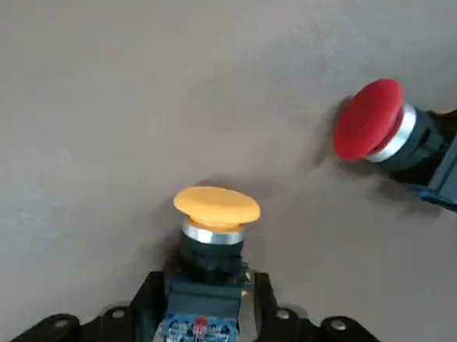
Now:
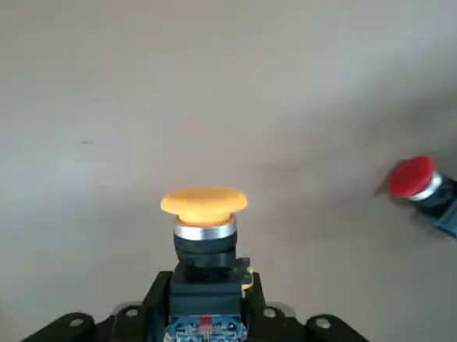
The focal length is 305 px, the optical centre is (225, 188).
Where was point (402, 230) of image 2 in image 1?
[369, 213]
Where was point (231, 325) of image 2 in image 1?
moved
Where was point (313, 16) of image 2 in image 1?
out of view
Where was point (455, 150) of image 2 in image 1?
[432, 64]
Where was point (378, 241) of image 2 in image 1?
[334, 238]
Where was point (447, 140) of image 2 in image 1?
[416, 49]
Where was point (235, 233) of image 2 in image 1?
moved
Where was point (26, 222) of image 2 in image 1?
out of view
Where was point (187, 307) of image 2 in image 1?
moved
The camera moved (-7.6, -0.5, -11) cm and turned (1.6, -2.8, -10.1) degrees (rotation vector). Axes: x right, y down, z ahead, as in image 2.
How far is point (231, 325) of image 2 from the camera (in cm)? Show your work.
Match in image 1: it moved, so can't triangulate
Depth: about 12.6 cm
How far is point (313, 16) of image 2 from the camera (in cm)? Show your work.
Match in image 1: out of view, so can't triangulate
Depth: about 24.4 cm
